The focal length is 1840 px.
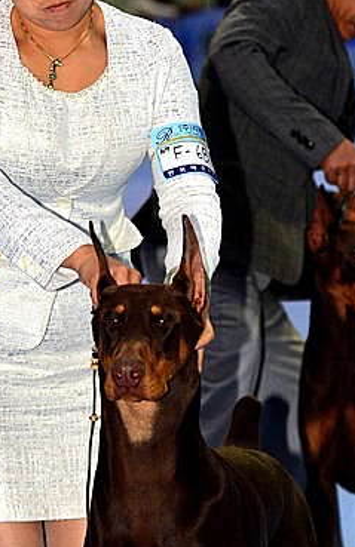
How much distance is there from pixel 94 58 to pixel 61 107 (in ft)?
0.35

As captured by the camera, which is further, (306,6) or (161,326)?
(306,6)

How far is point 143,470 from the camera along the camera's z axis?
2694mm

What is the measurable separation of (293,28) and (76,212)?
53.6 inches

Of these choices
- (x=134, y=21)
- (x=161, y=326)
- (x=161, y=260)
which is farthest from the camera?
(x=161, y=260)

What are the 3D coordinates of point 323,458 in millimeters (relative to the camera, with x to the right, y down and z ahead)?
(334, 425, 4190)

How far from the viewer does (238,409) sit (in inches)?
134

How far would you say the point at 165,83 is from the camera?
9.88 feet

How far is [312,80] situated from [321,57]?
2.3 inches

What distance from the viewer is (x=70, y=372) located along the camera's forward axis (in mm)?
3054

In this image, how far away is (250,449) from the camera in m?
3.30

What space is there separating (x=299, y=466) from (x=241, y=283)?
1.83 feet

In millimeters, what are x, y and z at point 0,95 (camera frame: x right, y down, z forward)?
(-278, -280, 2914)

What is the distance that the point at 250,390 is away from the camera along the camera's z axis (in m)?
4.40

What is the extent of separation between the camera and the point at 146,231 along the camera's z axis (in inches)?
162

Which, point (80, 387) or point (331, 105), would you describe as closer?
point (80, 387)

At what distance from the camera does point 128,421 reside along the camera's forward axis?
8.78 feet

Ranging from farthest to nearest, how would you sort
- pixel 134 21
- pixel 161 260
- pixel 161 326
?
pixel 161 260 → pixel 134 21 → pixel 161 326

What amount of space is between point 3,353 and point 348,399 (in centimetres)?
137

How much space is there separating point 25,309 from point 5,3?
1.66 ft

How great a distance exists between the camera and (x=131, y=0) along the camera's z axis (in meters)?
22.5

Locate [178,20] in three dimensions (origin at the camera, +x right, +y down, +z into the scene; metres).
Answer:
(0.02, -3.00, 21.99)

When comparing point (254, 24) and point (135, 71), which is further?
point (254, 24)
